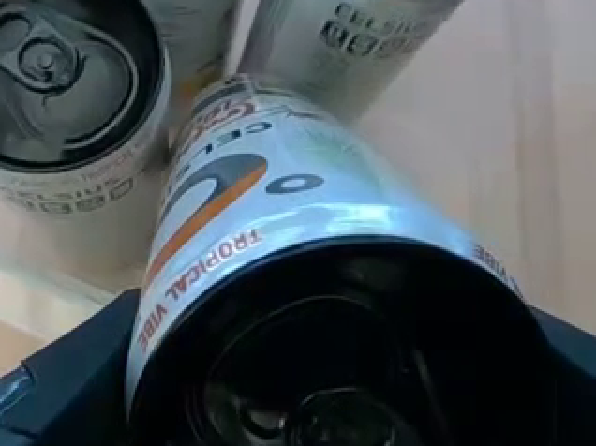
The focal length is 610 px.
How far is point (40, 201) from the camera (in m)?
0.156
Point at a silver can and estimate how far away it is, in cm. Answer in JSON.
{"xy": [338, 383], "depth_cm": 7.9}
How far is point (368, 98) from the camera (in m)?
0.219
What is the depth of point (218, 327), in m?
0.076
